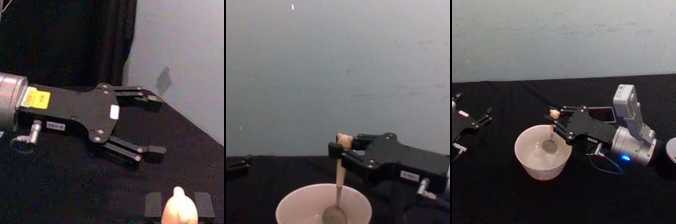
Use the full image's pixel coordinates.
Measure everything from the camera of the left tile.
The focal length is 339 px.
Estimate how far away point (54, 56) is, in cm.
93.6
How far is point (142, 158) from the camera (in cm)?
33.4
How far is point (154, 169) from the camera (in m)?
0.52
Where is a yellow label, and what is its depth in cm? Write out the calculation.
Position in the image: (37, 100)
Edge pixels: (25, 96), (49, 102)
Size in the image = √((49 − 25)² + (102 − 96)²) = 25 px
Physical size ≈ 2.4 cm
Depth = focal length × physical size / size in the image = 339 × 2.4 / 25 = 32.5 cm
